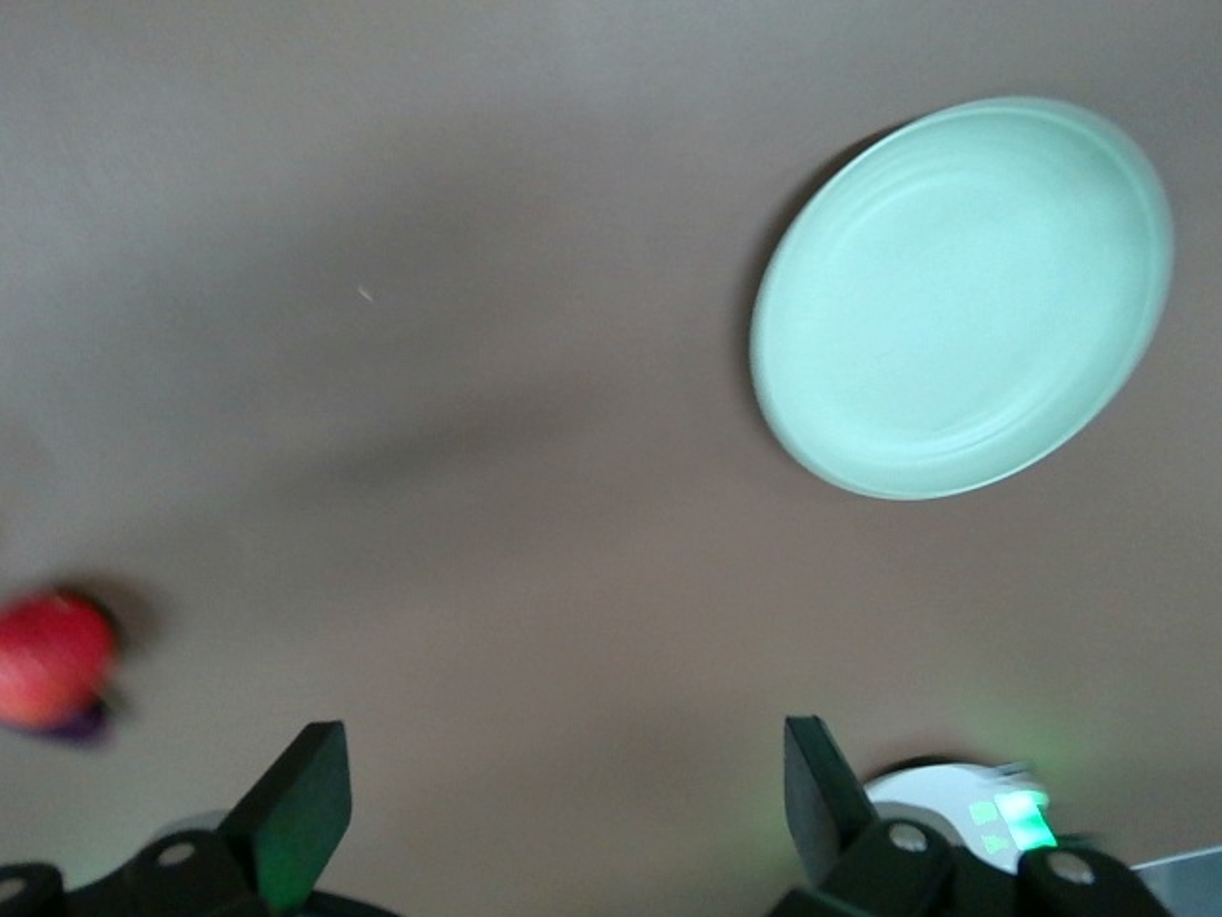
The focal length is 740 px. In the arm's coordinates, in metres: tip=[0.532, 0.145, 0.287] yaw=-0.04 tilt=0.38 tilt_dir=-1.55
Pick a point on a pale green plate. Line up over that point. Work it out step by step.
Pale green plate: pixel (961, 297)
Spot straight below the gripper: (578, 320)
Error right in the image: about 0.219 m
Error up in the image: about 0.012 m
Image right, in the arm's axes = (cos(yaw), sin(yaw)) = (cos(-0.04), sin(-0.04)) = (0.999, -0.040)
Image up, in the arm's axes = (-sin(yaw), cos(yaw)) = (0.040, 0.999)
Move = error right * image right + error up * image up = 0.219 * (0.999, -0.040) + 0.012 * (0.040, 0.999) = (0.219, 0.003) m
Target = tip + move = (0.532, 0.145) + (0.219, 0.003) = (0.751, 0.148) m
Distance to move = sqrt(0.219^2 + 0.003^2) = 0.219 m
Lined up to begin with (within 0.02 m)? 0.219 >= 0.02, so no
